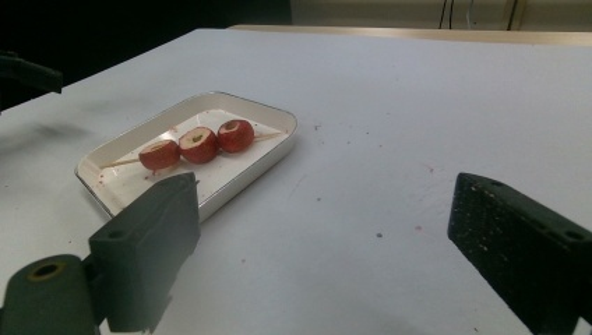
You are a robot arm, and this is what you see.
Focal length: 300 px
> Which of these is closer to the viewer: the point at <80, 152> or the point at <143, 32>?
point at <80, 152>
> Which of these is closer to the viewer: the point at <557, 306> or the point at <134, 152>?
point at <557, 306>
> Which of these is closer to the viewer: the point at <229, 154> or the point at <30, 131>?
point at <229, 154>
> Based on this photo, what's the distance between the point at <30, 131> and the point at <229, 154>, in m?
0.308
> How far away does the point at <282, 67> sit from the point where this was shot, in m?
0.391
